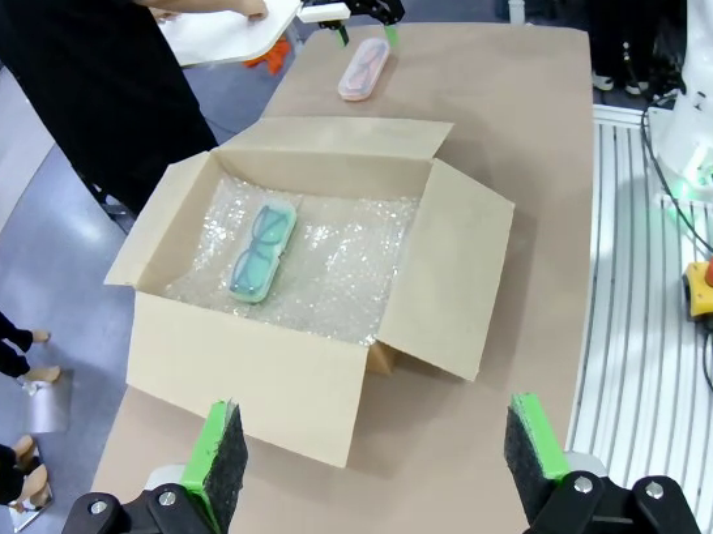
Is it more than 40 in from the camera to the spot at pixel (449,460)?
No
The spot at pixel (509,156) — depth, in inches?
26 in
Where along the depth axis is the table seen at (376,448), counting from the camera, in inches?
20 in
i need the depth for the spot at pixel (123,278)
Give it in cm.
63 cm
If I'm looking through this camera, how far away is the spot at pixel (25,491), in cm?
151 cm
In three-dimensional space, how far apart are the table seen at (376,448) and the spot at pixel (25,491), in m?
1.91 m
